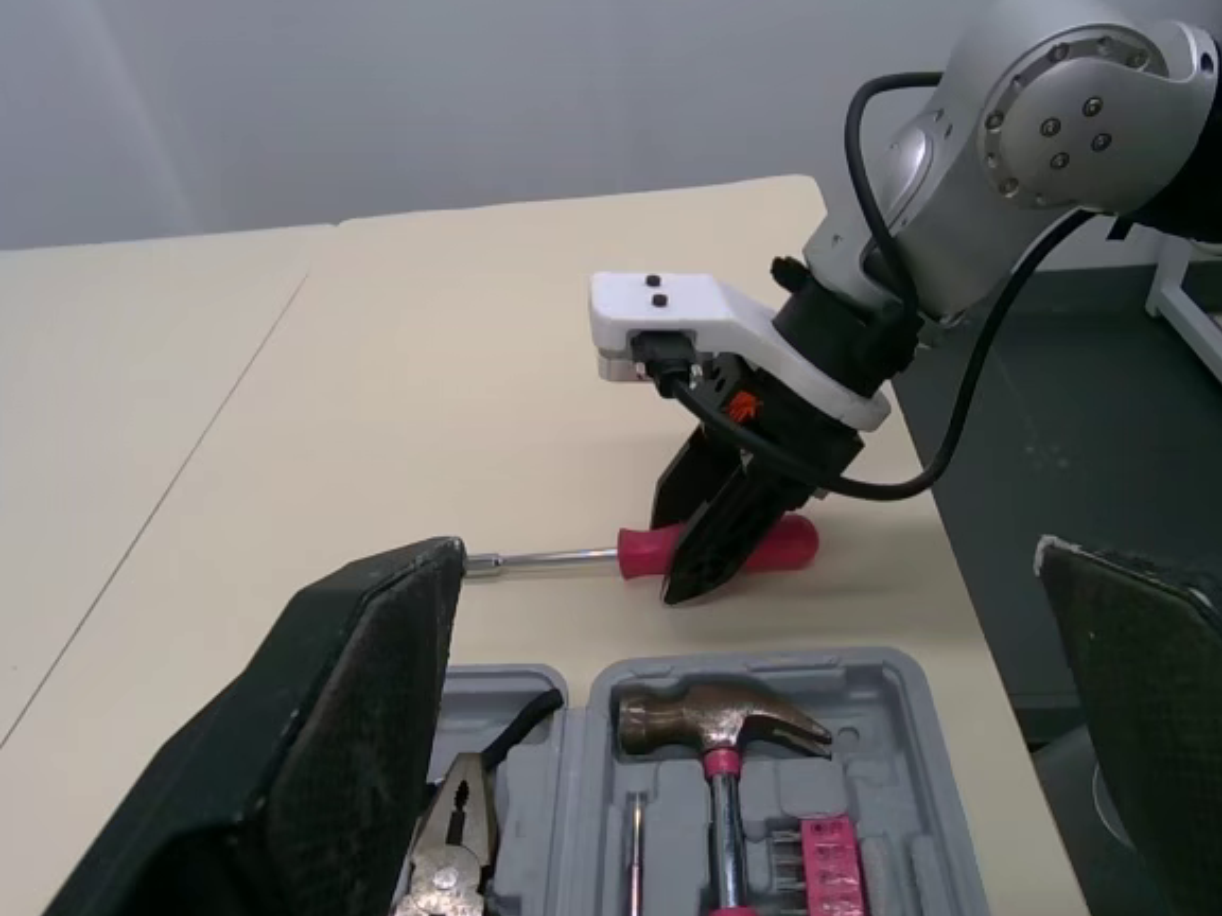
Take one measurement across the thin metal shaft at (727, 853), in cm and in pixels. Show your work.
True size ≈ 3.9 cm
Edges: (721, 774), (731, 905)
Size in the image = √((731 - 721)² + (905 - 774)²) = 131 px
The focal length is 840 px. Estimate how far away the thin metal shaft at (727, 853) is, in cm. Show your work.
Depth = focal length × true size / size in the image = 840 × 3.9 / 131 = 25.0 cm
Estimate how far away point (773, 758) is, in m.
0.280
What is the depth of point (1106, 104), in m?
0.238
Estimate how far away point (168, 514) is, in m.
0.419
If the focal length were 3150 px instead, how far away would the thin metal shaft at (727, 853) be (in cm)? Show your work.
Depth = focal length × true size / size in the image = 3150 × 3.9 / 131 = 93.8 cm
